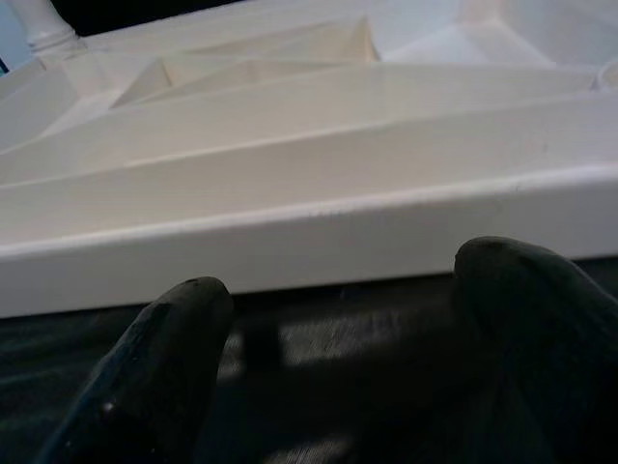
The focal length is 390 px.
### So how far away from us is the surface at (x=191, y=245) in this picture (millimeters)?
124

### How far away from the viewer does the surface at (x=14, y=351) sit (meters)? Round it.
0.15

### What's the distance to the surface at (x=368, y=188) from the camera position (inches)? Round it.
4

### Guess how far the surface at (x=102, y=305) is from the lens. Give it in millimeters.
149

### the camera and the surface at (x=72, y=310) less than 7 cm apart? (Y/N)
N.

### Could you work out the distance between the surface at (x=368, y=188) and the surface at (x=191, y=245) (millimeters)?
58

